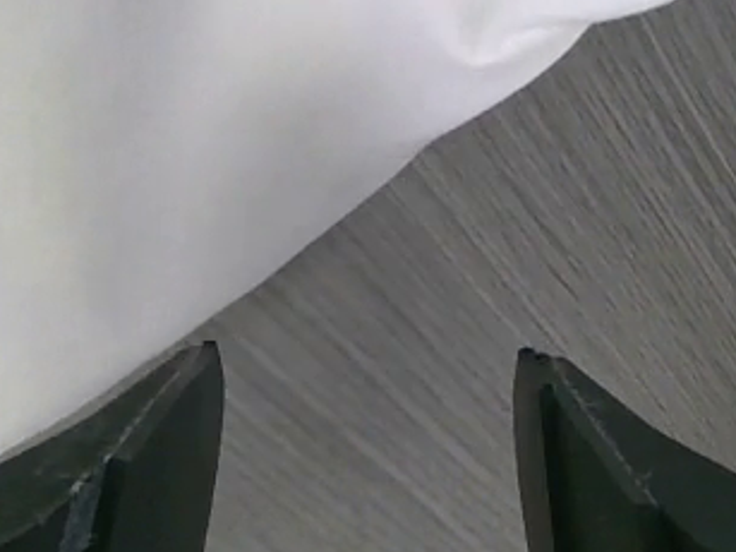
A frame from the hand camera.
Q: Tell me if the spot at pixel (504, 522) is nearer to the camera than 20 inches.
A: Yes.
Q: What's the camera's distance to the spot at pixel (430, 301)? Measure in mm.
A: It's roughly 216 millimeters from the lens.
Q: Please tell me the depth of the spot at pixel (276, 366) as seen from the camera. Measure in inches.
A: About 8.0 inches.
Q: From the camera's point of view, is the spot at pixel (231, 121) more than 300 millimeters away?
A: No.
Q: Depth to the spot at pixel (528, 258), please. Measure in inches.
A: Roughly 8.9 inches from the viewpoint.
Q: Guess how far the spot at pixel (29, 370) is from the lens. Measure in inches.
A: It's about 6.7 inches away.
